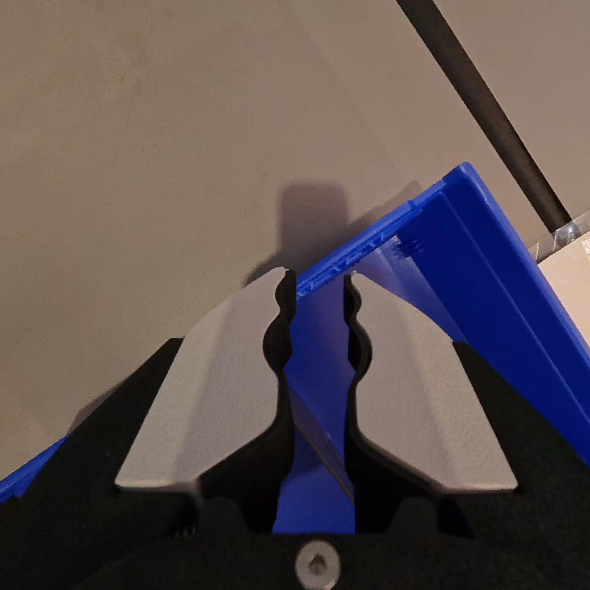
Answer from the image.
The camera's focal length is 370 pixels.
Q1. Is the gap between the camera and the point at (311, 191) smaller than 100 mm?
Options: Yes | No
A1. No

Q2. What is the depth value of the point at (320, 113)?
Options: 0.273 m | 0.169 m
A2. 0.273 m

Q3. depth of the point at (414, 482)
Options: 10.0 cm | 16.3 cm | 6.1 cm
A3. 6.1 cm

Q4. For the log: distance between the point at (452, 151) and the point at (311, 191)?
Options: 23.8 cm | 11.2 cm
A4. 11.2 cm

